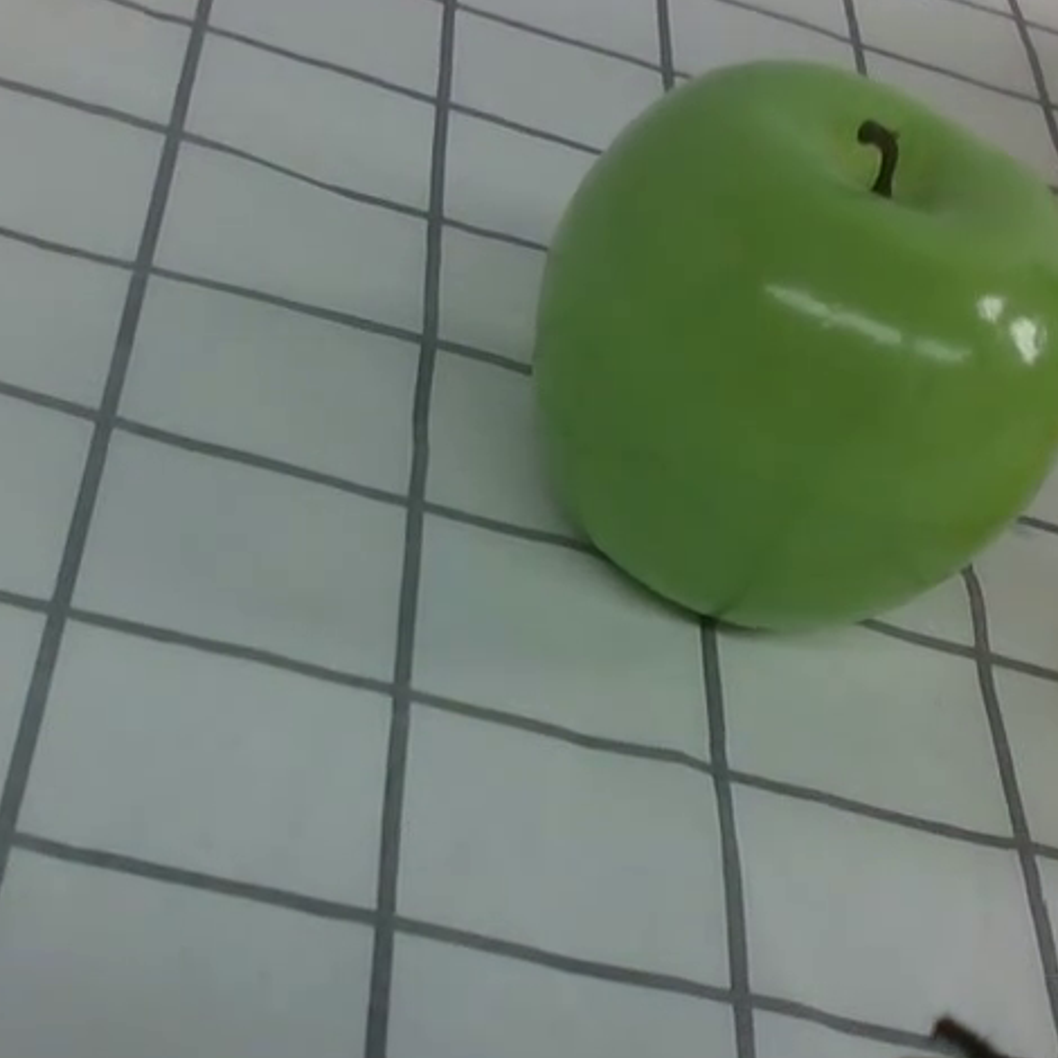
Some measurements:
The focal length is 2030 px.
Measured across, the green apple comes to 7.6cm.
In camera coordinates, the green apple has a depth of 26.3cm.
